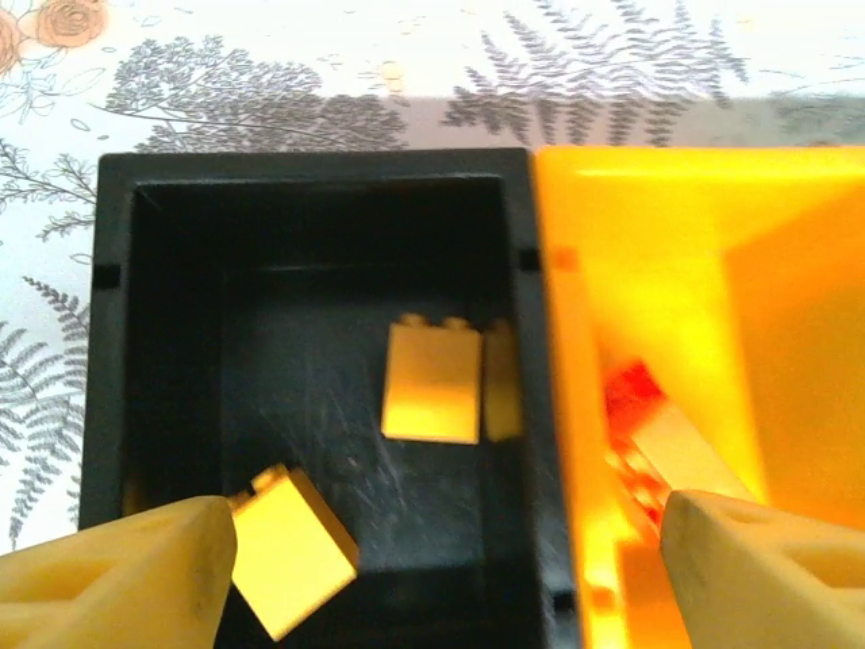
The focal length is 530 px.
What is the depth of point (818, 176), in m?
0.162
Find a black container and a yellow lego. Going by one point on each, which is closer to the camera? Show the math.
Black container: at (253, 276), depth ≈ 21.4 cm
Yellow lego: at (299, 553), depth ≈ 16.8 cm
Compare the depths: 16.8 < 21.4
Answer: yellow lego
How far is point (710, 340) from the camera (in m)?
0.227
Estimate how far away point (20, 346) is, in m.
0.203
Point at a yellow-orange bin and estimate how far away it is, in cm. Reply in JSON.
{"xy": [710, 264], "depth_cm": 23.0}
